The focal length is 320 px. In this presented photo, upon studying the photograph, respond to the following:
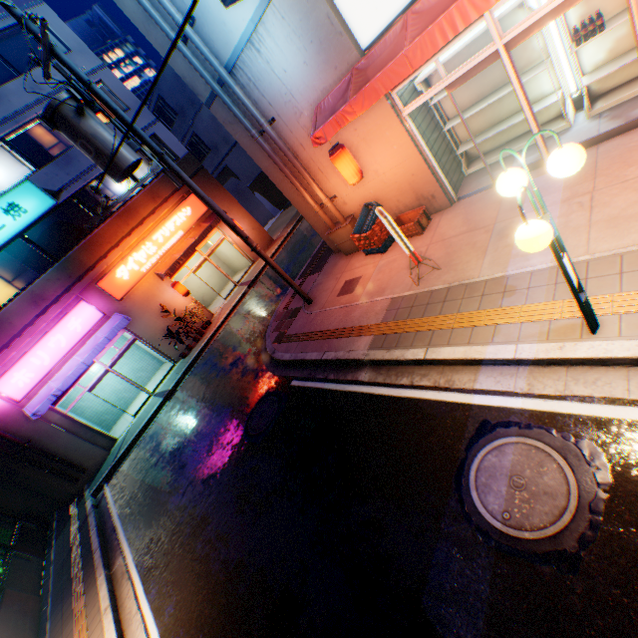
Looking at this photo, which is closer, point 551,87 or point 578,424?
point 578,424

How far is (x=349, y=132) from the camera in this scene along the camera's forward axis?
7.63 meters

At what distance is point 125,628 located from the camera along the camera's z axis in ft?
20.5

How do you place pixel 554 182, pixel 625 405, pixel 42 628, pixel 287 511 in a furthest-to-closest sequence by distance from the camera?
pixel 42 628
pixel 554 182
pixel 287 511
pixel 625 405

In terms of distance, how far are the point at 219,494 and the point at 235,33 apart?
10187mm

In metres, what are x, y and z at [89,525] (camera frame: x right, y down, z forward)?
(-7.48, 6.74, 10.39)

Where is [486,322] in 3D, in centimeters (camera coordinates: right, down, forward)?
(258, 5, 491)

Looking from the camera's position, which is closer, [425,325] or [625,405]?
[625,405]

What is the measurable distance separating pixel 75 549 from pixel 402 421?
11.5m

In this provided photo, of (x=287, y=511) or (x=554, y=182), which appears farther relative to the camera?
(x=554, y=182)

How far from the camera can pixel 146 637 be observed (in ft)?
18.8

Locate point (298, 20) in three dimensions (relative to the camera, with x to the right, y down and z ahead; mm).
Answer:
(-404, -5904, 6309)

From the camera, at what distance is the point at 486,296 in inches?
207

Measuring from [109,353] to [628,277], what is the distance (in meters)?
20.5

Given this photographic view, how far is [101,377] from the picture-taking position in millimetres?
14672

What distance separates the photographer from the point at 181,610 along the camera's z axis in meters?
5.58

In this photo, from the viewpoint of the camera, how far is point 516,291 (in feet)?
16.1

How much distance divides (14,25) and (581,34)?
20968mm

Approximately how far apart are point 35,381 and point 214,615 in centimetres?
1289

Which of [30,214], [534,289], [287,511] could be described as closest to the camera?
[534,289]

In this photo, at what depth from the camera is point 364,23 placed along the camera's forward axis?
6062mm

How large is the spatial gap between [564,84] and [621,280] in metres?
5.45

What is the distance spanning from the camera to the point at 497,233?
611cm
